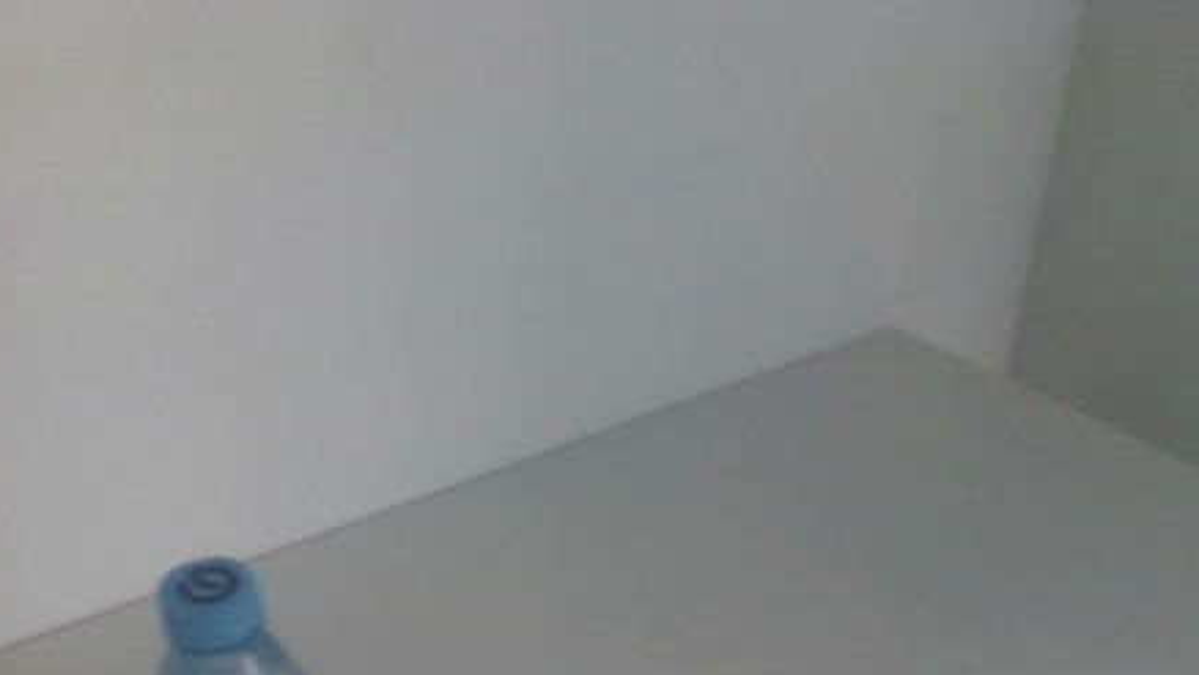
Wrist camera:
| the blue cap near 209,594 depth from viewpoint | 15 in |
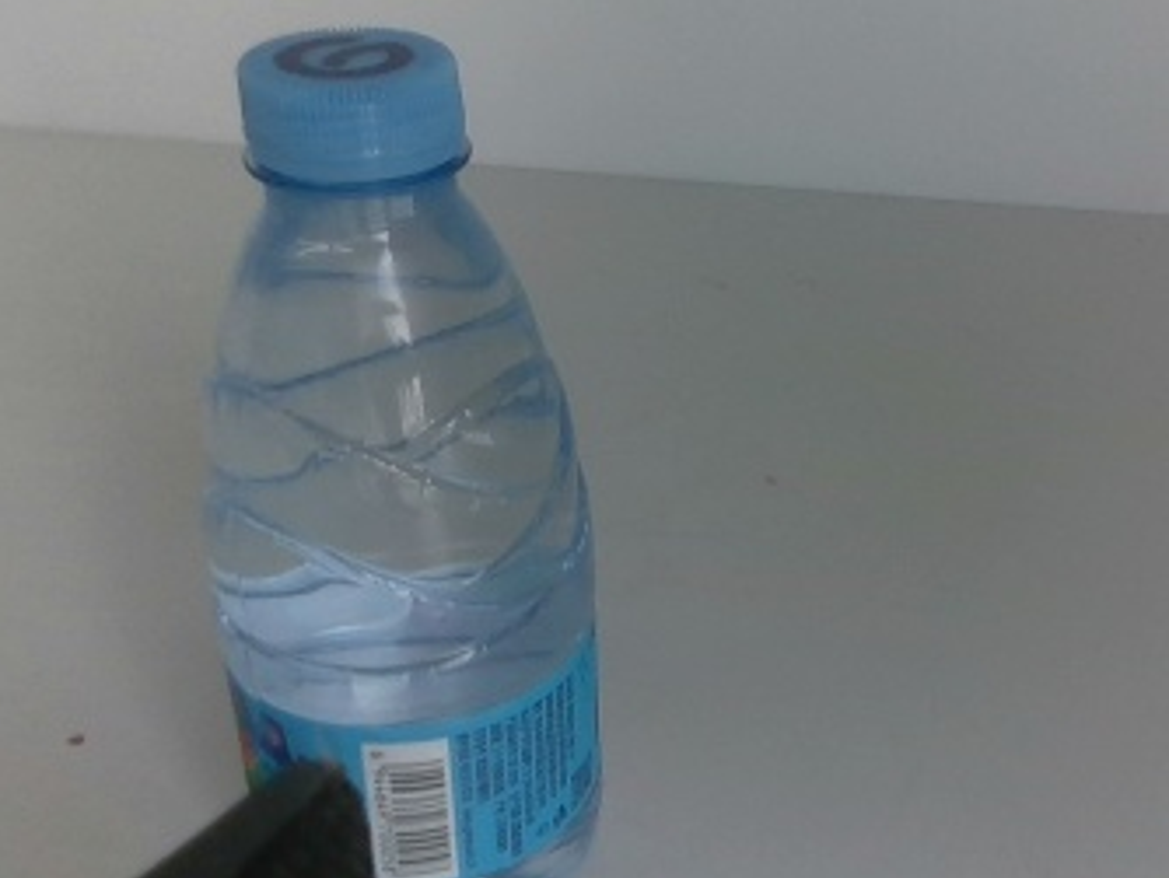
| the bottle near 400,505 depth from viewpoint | 10 in |
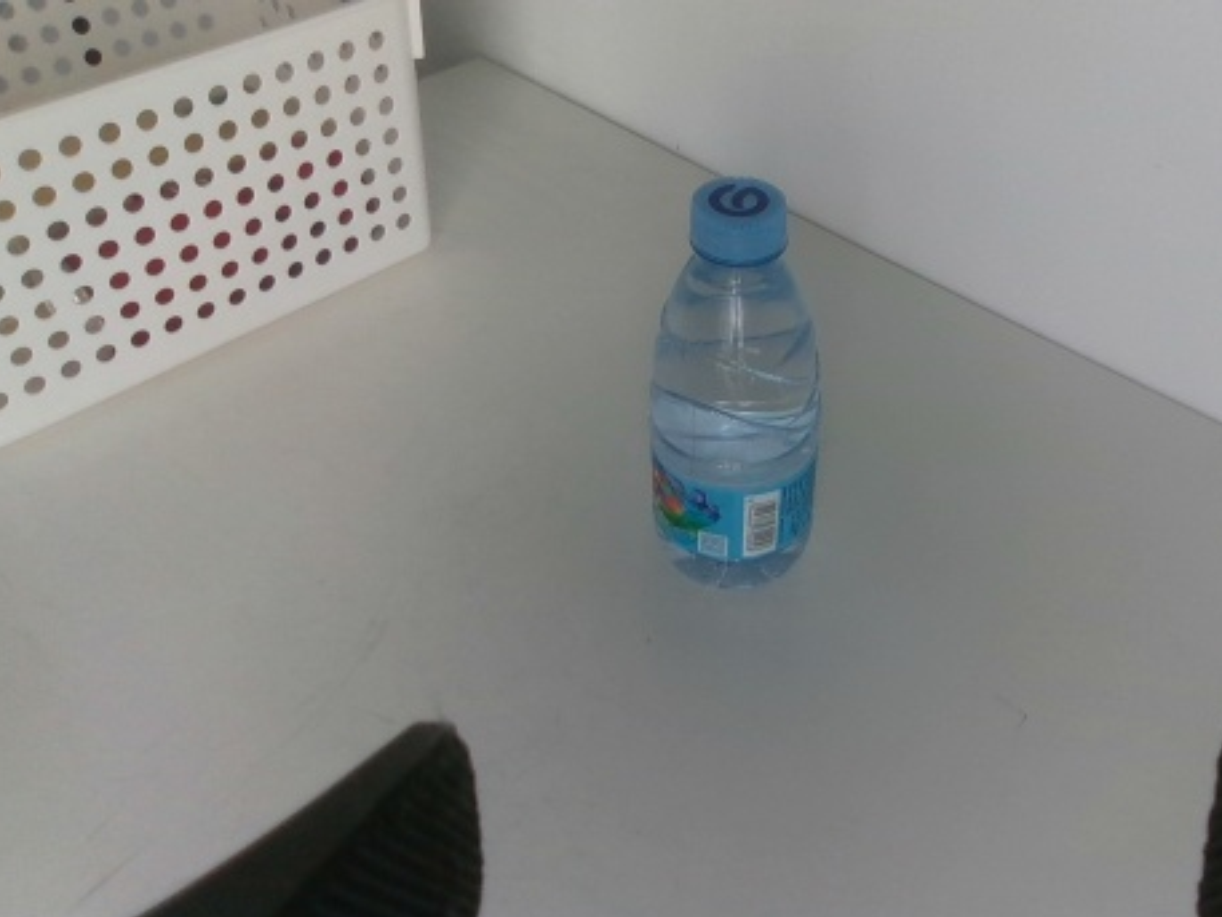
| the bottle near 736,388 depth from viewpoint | 17 in |
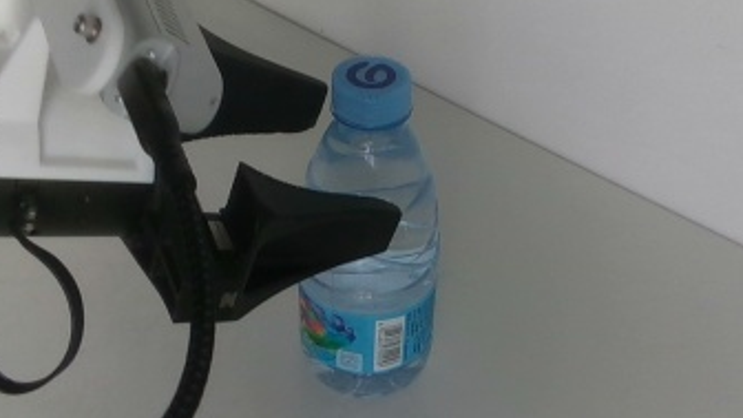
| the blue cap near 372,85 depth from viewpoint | 15 in |
